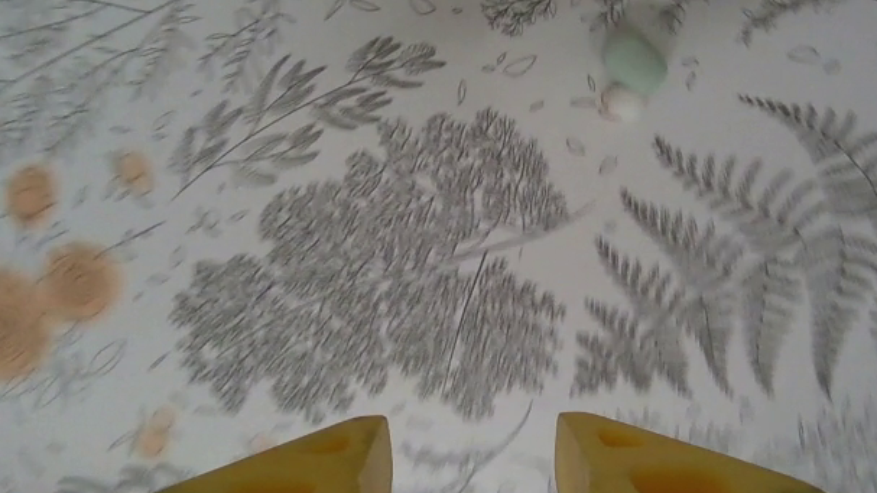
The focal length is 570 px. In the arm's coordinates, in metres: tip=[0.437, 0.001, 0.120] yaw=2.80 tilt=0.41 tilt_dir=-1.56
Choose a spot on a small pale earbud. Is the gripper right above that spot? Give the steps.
Small pale earbud: at (632, 68)
Spot straight below the gripper: (514, 311)
Error right in the image ≈ 0.040 m
Error up in the image ≈ 0.080 m
Image right, in the arm's axes = (cos(yaw), sin(yaw)) = (cos(2.80), sin(2.80)) = (-0.942, 0.335)
Image up, in the arm's axes = (-sin(yaw), cos(yaw)) = (-0.335, -0.942)
Move = error right × image right + error up × image up = 0.040 × (-0.942, 0.335) + 0.080 × (-0.335, -0.942) = (-0.064, -0.062) m
Goal = tip + move = (0.437, 0.001) + (-0.064, -0.062) = (0.373, -0.061) m
Length of the move = √((-0.064)² + (-0.062)²) = 0.089 m
Lined up (within 0.02 m)? 0.089 ≥ 0.02, so no
